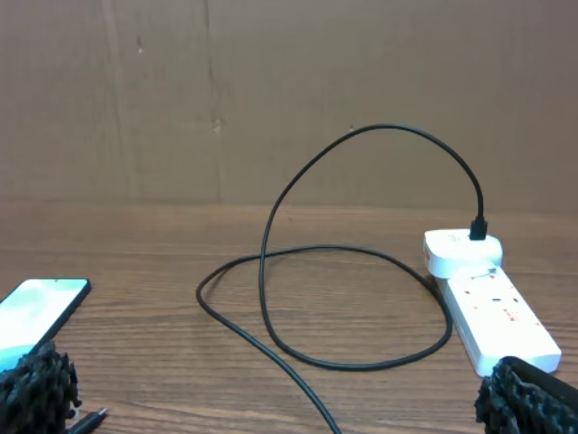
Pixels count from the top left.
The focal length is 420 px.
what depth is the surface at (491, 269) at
I'd say 39.5 cm.
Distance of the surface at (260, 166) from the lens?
I'd estimate 62.1 cm.
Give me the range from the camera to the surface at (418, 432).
The depth is 28.2 cm.
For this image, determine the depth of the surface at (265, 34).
That's 54.8 cm.
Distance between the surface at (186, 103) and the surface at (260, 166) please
Looks like 13.7 cm.
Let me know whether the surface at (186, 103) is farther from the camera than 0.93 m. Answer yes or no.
No
